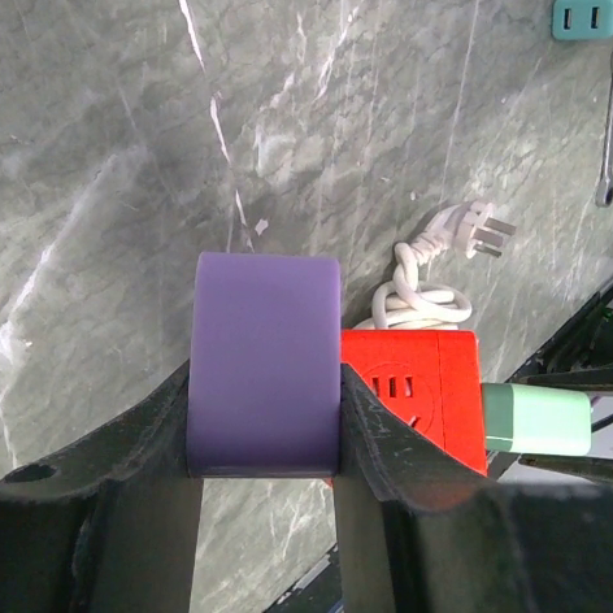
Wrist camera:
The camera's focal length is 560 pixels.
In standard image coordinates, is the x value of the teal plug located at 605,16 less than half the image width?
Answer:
No.
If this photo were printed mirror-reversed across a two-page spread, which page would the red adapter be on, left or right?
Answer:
Left.
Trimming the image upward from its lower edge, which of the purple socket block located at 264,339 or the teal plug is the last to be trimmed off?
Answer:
The teal plug.
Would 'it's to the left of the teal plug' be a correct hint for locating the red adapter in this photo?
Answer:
Yes.
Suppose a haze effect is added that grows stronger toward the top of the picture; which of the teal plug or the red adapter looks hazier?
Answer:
The teal plug.
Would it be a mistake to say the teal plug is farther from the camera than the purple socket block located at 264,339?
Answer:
No.
